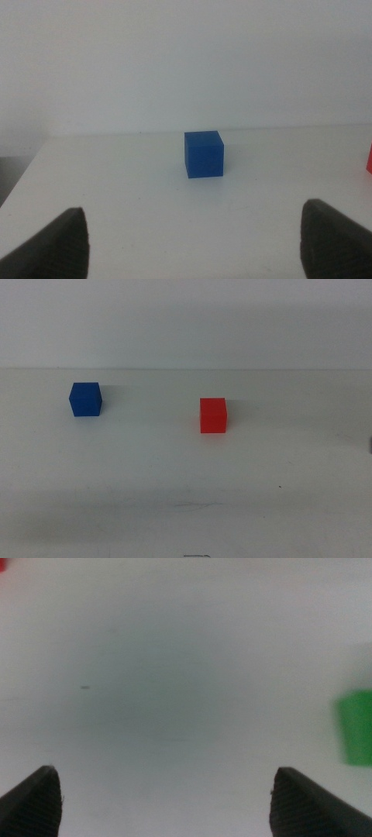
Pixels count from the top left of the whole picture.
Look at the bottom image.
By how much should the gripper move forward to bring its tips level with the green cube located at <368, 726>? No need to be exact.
around 10 cm

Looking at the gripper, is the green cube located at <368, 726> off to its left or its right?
right

